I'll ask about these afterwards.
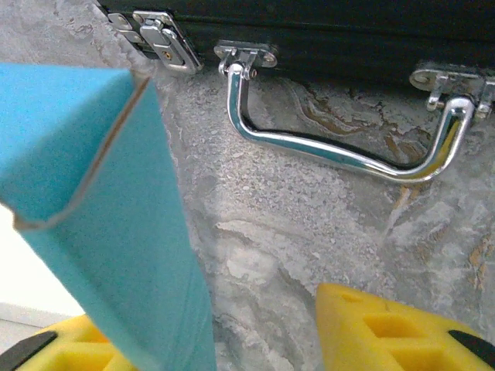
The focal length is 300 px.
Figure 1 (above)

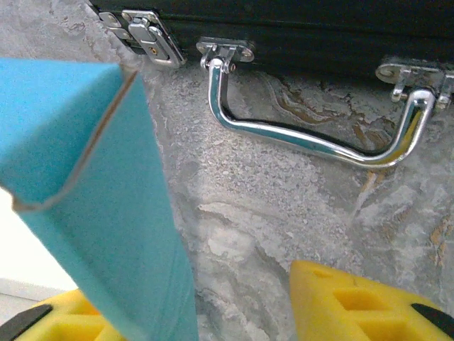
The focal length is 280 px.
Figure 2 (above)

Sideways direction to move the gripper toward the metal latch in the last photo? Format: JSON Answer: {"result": "left"}
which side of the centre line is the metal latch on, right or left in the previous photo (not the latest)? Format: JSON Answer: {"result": "left"}
